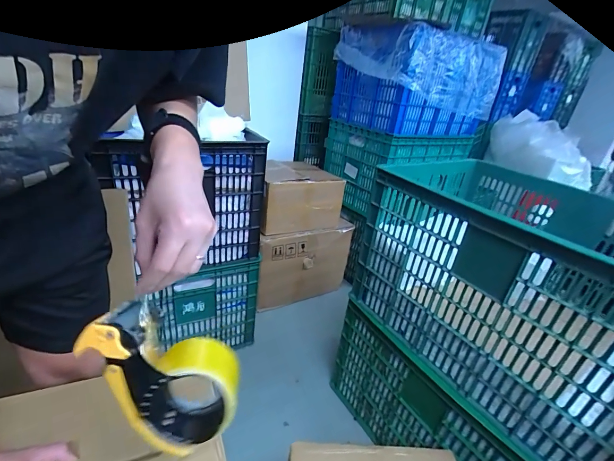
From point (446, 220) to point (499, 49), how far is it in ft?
3.996

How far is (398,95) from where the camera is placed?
124.5cm

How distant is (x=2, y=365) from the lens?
81.2 centimetres

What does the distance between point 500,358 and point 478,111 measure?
122.4 cm

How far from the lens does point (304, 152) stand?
1762mm

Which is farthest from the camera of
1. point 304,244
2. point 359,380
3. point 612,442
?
point 304,244

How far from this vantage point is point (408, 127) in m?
1.359

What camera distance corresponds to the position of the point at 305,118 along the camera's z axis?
65.27 inches

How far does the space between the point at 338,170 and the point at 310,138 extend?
26.4 cm

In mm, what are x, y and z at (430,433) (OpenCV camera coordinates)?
(303, 497, 782)

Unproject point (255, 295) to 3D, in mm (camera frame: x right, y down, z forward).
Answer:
(-188, 236, 1144)

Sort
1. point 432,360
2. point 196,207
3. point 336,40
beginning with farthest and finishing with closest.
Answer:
point 336,40 → point 432,360 → point 196,207

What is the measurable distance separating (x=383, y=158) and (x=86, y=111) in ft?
3.926

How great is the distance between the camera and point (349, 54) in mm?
1383

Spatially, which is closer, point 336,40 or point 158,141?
point 158,141

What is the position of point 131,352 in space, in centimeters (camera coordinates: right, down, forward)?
(-17.0, 11.9, 30.2)

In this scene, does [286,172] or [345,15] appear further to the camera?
[345,15]

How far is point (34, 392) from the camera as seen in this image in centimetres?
48.1

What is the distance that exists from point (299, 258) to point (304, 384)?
50.5cm

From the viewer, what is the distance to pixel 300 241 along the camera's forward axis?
4.475ft

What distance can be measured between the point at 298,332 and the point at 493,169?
36.64 inches

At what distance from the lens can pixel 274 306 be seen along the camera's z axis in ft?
4.758

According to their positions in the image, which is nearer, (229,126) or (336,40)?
(229,126)
